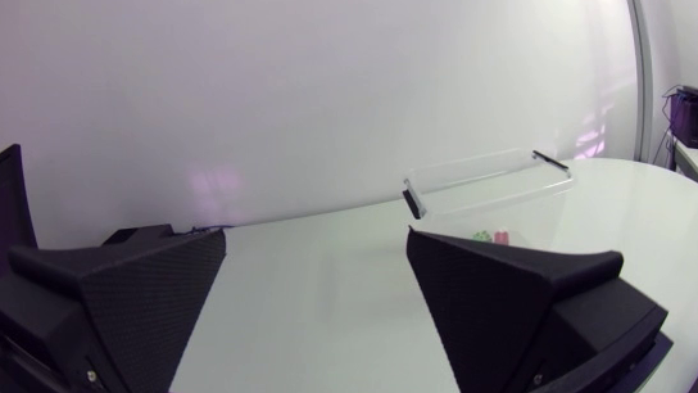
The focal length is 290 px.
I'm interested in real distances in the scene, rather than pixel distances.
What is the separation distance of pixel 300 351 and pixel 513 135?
2.751 feet

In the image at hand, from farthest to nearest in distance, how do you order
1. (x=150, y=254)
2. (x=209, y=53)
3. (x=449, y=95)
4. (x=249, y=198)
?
(x=249, y=198), (x=449, y=95), (x=209, y=53), (x=150, y=254)

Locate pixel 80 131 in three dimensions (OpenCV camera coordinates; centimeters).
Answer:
(-89.9, -18.9, 64.9)

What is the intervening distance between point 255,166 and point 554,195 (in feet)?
2.308

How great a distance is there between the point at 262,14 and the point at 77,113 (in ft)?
2.361

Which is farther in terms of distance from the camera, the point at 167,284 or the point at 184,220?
the point at 184,220

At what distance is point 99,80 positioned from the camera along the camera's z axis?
1.964 feet

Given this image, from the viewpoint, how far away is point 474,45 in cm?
69.4

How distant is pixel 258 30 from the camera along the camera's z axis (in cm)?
62.4

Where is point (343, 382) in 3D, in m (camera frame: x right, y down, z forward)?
(0.000, 0.257, 0.344)

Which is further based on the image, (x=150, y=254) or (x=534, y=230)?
(x=534, y=230)

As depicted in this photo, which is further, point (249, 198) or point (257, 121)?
point (249, 198)

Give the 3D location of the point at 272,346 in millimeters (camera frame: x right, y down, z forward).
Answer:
(-115, 245, 416)

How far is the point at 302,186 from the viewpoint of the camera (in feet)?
2.645

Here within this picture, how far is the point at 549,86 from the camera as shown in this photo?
0.760 metres

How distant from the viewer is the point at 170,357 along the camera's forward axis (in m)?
0.060

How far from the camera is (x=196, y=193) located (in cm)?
77.7

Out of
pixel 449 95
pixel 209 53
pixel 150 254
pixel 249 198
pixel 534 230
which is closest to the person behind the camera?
pixel 150 254

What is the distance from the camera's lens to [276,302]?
51.3cm

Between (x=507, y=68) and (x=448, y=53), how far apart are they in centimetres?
21.2

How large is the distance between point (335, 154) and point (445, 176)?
33.9 cm

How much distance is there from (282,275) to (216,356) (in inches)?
9.15

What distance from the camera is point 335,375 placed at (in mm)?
356
